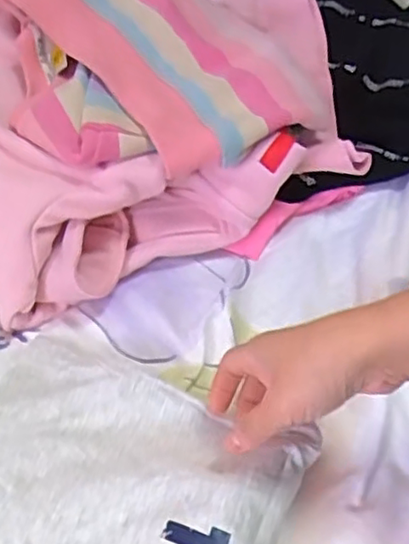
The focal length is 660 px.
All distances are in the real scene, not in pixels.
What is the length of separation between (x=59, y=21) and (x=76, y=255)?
0.223m

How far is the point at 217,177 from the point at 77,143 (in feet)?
0.381

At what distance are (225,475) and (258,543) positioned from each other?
0.143ft

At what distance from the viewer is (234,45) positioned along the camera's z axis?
0.603 metres

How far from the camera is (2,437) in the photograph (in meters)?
0.461

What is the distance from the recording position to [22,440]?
1.507 ft

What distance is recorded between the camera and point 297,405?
0.355 m

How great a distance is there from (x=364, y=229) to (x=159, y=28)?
255mm

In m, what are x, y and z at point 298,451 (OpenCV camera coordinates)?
(0.060, 0.114, 0.417)

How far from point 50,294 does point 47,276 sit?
0.051 feet

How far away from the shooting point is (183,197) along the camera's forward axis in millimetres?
583

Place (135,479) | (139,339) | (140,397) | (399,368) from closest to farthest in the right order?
(399,368), (135,479), (140,397), (139,339)

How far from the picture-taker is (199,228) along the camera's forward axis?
0.575 m

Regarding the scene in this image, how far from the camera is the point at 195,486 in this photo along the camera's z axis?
1.307 feet

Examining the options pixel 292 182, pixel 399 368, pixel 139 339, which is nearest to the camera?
pixel 399 368

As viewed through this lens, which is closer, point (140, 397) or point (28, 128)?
point (140, 397)

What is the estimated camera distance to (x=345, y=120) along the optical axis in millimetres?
642

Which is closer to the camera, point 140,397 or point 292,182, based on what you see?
point 140,397

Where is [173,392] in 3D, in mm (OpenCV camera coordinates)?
(-22, 88, 480)

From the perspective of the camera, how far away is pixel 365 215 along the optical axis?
0.612 m

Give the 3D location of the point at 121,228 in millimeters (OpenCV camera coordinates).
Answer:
(-72, -37, 569)

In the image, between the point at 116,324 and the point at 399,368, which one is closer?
the point at 399,368

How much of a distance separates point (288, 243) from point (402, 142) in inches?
6.38
